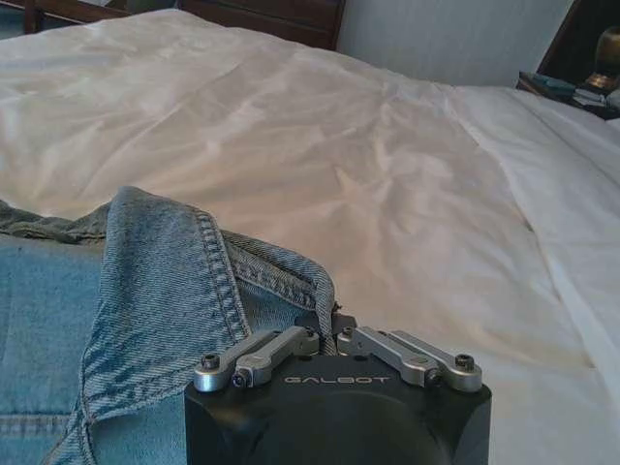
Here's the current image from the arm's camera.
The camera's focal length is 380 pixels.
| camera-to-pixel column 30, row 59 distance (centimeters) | 72 |
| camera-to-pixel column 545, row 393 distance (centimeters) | 33 |
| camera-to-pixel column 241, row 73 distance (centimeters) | 90 |
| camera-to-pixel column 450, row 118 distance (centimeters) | 101 |
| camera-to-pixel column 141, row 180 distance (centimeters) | 49 |
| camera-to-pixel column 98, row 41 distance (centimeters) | 89 |
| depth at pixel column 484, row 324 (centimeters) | 40 |
